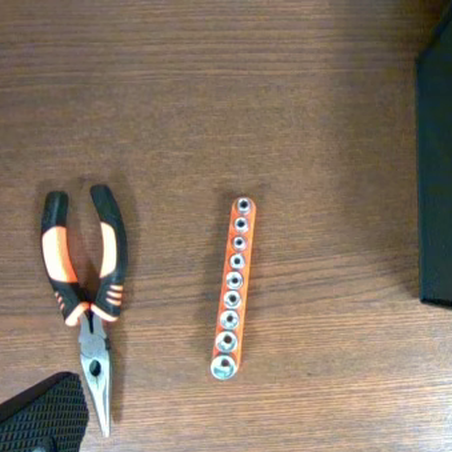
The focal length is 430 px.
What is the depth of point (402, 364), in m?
0.303
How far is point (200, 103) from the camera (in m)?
0.313
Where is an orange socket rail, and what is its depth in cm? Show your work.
Position in the image: (242, 226)
Edges: (223, 379), (246, 198)
Span in pixels = √((246 - 223)² + (379 - 198)²) = 182 px
Real span ≈ 12.0 cm
Distance from the camera = focal length × real span / span in pixels = 430 × 12.0 / 182 = 28.4 cm
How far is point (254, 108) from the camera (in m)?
0.315
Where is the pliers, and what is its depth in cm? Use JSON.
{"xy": [84, 312], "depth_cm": 28.3}
